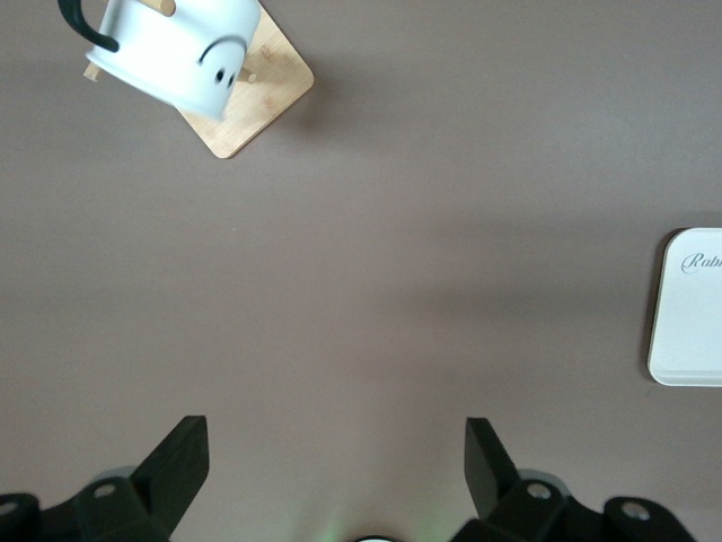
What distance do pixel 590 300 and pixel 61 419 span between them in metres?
0.787

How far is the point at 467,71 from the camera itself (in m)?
0.530

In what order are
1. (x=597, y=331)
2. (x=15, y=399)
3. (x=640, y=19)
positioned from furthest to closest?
(x=15, y=399), (x=597, y=331), (x=640, y=19)

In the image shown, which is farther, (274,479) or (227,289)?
(274,479)

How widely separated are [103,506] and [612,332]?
2.102 feet

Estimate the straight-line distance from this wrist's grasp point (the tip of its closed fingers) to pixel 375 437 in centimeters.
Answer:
51.2

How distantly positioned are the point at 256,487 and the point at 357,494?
15.5 cm

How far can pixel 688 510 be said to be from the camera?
0.656m

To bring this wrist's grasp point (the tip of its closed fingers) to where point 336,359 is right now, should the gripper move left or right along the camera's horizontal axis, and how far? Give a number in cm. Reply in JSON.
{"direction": "left", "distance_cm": 2.9}

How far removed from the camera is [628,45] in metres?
0.519

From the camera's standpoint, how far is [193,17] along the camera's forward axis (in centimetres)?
24.8

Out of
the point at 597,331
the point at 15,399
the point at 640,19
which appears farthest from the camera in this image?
the point at 15,399

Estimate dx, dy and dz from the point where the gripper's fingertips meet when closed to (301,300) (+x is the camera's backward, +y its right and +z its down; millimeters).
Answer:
(-437, -76, -28)

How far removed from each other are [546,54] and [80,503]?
602 millimetres

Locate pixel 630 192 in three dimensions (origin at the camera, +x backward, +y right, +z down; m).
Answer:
(-0.556, 0.340, -0.107)

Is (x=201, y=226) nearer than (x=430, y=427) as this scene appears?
Yes

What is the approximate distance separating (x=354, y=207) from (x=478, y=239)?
169mm

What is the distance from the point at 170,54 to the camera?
0.826 feet

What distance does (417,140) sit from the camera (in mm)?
550

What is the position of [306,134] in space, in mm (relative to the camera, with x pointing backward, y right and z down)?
(-553, -74, -178)

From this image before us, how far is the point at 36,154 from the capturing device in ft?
1.863

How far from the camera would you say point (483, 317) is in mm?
599

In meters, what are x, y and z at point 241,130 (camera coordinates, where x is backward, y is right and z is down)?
(-0.546, -0.153, -0.182)

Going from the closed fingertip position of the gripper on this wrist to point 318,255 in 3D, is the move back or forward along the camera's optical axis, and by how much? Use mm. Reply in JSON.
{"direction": "forward", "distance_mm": 422}

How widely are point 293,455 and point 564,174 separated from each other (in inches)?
21.56

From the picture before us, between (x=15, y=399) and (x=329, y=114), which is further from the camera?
(x=15, y=399)

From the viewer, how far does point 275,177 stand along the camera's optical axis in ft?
1.856
